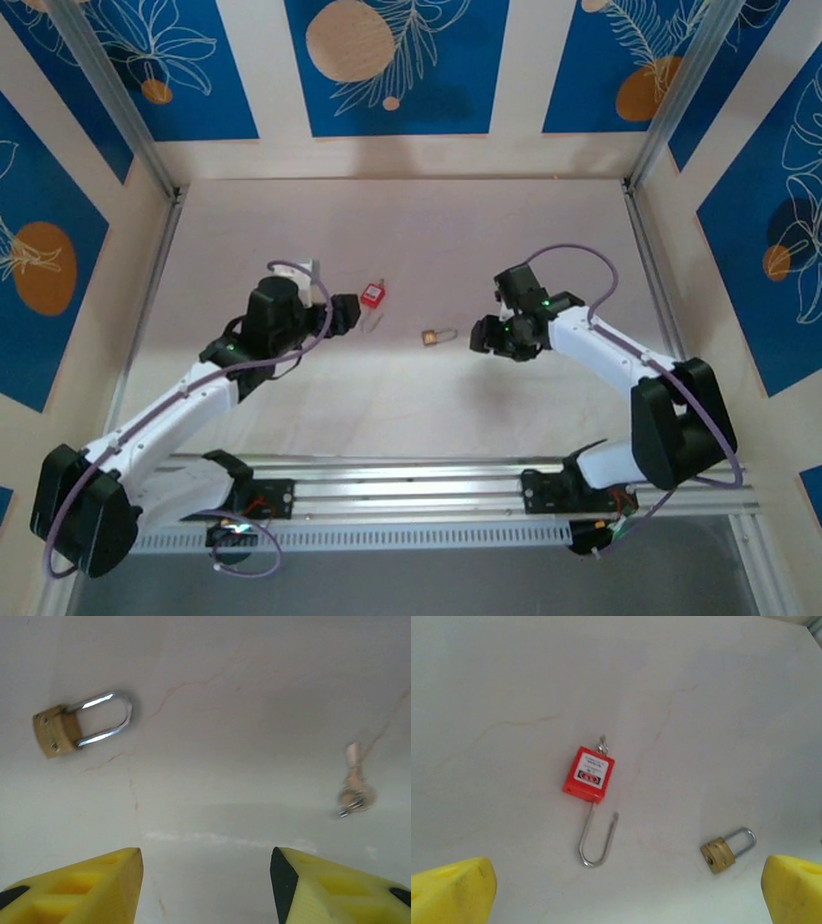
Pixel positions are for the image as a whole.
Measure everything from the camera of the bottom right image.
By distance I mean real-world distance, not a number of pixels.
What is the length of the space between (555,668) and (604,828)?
0.660 feet

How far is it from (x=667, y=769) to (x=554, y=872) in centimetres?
16.8

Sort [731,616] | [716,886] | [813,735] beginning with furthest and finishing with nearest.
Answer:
1. [731,616]
2. [813,735]
3. [716,886]

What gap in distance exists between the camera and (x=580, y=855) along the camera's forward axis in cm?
26.1

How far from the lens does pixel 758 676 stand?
504mm

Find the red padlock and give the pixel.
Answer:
(589, 774)

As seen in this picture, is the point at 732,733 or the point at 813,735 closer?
the point at 732,733

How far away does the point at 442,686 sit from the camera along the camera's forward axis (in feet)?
0.96

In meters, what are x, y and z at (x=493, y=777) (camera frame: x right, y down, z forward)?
(-0.111, 0.007, 0.270)

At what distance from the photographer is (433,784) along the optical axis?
250 mm

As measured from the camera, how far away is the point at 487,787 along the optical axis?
26.4cm

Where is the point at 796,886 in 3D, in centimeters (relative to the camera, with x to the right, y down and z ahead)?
(4.7, 3.1, 7.7)

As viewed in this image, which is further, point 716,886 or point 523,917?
point 716,886

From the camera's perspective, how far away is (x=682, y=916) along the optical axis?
270mm

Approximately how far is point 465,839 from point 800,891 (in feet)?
0.78

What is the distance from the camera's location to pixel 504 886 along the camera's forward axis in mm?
234

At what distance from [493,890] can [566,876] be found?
6.44 inches

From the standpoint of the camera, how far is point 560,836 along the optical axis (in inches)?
10.48
